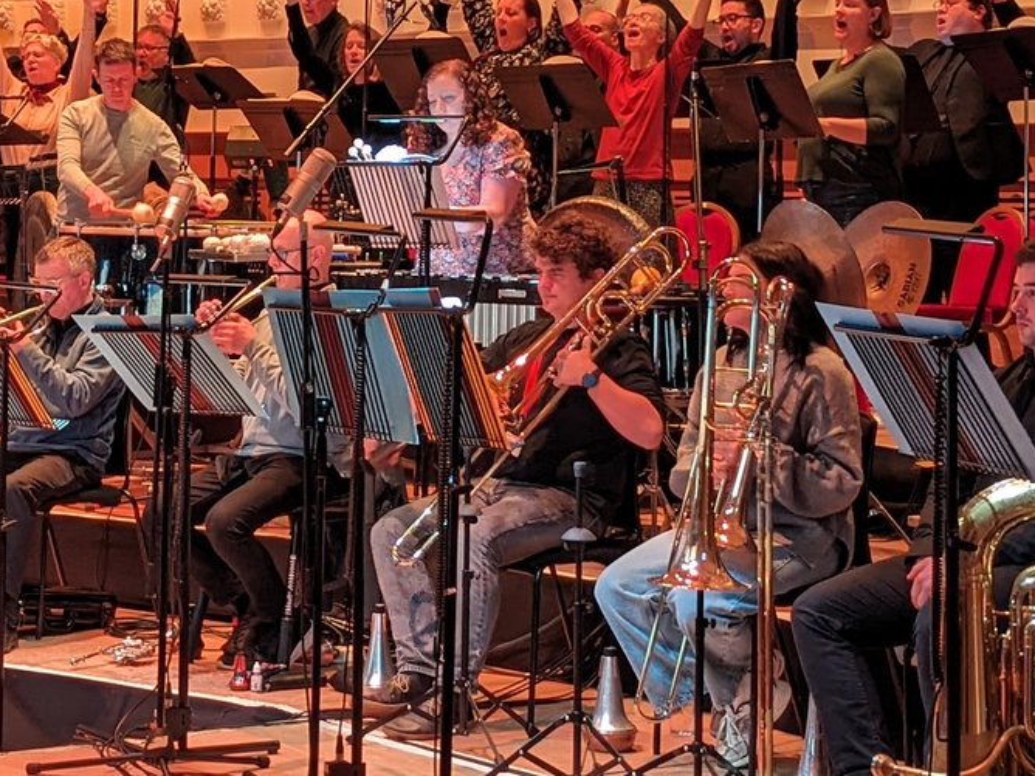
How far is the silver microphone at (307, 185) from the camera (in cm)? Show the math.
Opposite edges: (333, 153), (277, 232)
Physical size across the view ≈ 20.0 cm
Size in pixels = sqrt((333 - 277)^2 + (232 - 153)^2) = 97 px
Focal length ≈ 2170 px
Depth = focal length * physical size / size in pixels = 2170 * 20.0 / 97 = 447.4 cm
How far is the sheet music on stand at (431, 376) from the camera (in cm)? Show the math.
Opposite edges: (366, 420), (504, 420)
Physical size across the view ≈ 29.6 cm
Size in pixels = 504 - 366 = 138 px
Depth = focal length * physical size / size in pixels = 2170 * 29.6 / 138 = 465.4 cm
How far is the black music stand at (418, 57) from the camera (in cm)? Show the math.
Opposite edges: (393, 96), (461, 37)
Physical size across the view ≈ 30.3 cm
Size in pixels = sqrt((461 - 393)^2 + (96 - 37)^2) = 90 px
Depth = focal length * physical size / size in pixels = 2170 * 30.3 / 90 = 730.6 cm
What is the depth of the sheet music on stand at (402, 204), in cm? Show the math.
Opposite edges: (346, 164), (447, 244)
Physical size across the view ≈ 39.3 cm
Size in pixels = sqrt((447 - 346)^2 + (244 - 164)^2) = 129 px
Depth = focal length * physical size / size in pixels = 2170 * 39.3 / 129 = 661.1 cm
